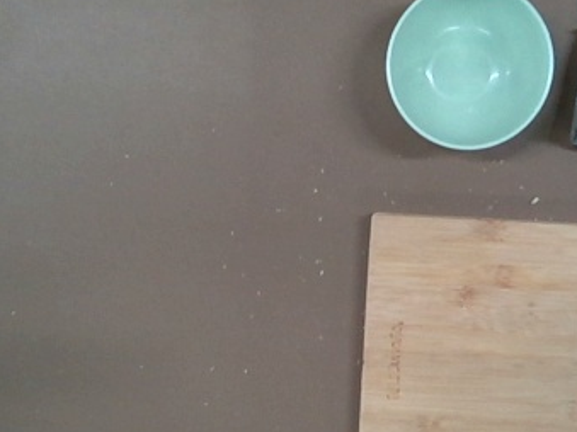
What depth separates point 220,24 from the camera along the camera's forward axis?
21.00 inches

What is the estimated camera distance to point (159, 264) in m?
0.57

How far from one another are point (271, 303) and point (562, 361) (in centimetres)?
24.5

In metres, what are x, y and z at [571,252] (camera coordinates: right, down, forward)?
(0.225, 0.029, 0.506)

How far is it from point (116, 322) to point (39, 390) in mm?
96

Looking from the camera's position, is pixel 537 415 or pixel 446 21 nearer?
pixel 446 21

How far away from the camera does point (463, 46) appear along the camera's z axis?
494mm

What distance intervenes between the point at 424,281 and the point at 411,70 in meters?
0.17

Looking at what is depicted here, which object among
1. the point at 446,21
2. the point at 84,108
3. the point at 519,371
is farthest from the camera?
the point at 84,108

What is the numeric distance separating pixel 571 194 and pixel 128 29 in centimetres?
38.0

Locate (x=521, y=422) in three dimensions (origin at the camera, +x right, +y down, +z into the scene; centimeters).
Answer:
(19.4, 17.3, 52.8)

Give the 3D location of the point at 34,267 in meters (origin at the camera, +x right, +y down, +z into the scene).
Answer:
(-0.214, 0.045, 0.580)

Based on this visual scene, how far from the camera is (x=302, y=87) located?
1.743ft

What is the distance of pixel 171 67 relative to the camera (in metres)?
0.54

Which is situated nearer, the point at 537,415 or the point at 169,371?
the point at 537,415

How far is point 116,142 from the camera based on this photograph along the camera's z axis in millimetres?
556

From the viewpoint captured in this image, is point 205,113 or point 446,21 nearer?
point 446,21

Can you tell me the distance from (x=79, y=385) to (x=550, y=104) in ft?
1.52

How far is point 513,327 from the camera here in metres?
0.52

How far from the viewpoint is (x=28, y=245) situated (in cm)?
57.8

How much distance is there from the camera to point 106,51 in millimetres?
548

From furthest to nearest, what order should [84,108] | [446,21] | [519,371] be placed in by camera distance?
[84,108]
[519,371]
[446,21]

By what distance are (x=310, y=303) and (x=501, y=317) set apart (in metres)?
0.16
